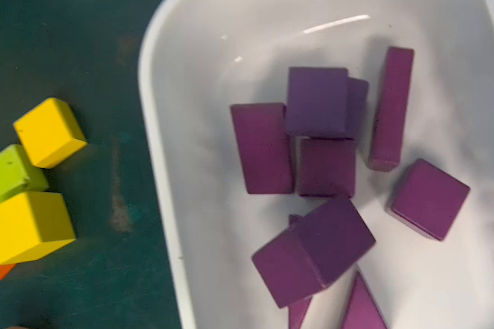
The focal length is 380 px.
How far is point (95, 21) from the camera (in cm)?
25.3
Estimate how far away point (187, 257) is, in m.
0.167
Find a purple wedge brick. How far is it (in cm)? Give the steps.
Position in the image: (387, 141)
Opposite edges: (382, 170), (402, 48)
Span in pixels = √((402 - 382)² + (170 - 48)²) = 124 px
Actual span ≈ 6.0 cm
Depth = focal length · actual span / span in pixels = 380 · 6.0 / 124 = 18.4 cm
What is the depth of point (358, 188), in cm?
22.0
